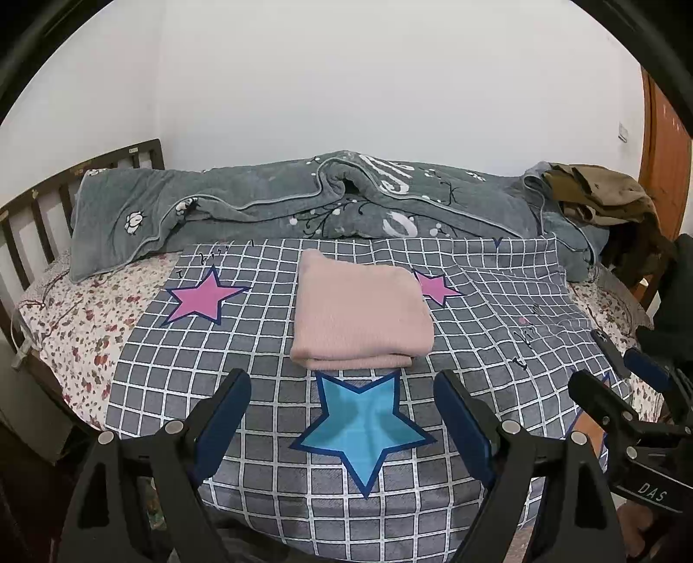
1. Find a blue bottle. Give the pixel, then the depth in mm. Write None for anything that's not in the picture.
None
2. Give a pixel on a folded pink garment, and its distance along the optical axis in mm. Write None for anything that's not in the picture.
(362, 314), 364 mm
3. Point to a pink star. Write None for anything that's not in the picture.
(435, 286)
